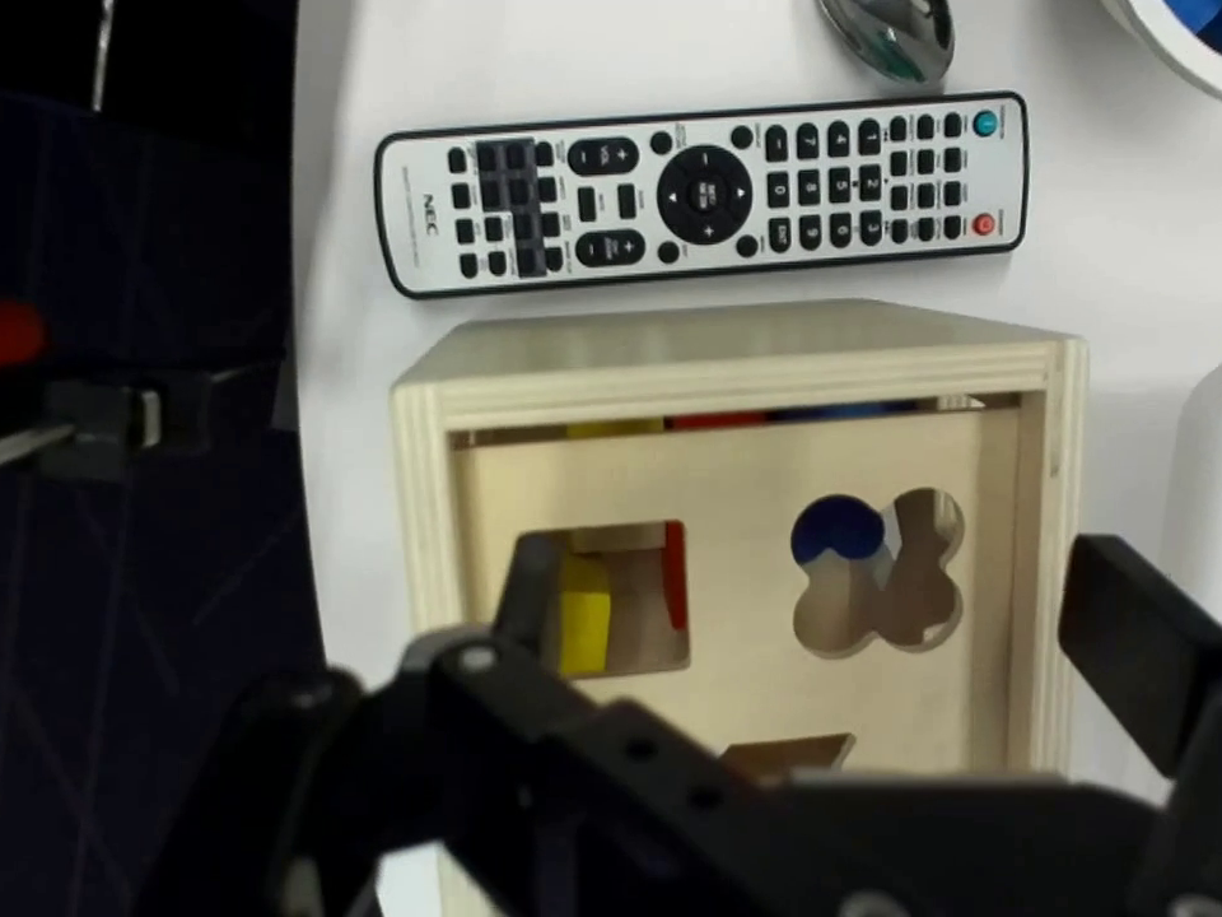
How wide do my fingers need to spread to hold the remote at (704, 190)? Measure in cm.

Something like 4.7 cm.

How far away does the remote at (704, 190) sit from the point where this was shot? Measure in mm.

282 mm.

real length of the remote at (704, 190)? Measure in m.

Somewhere around 0.202 m.

